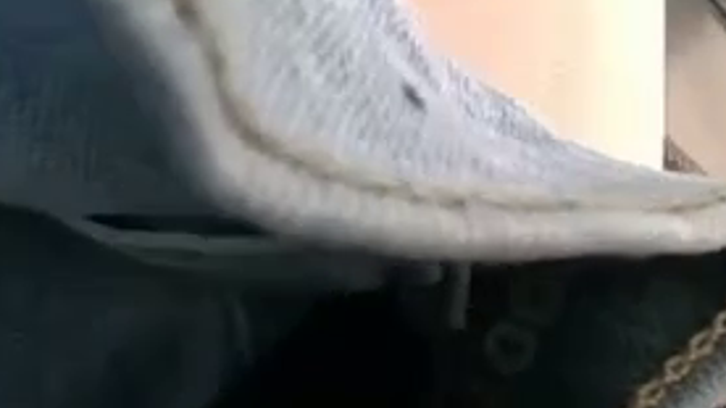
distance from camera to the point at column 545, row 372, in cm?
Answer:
7.2
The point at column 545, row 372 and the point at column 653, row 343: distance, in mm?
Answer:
9
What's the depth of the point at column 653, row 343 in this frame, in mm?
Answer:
68
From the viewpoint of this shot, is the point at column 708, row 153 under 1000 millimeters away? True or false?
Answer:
False.
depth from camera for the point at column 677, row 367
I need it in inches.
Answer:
2.6
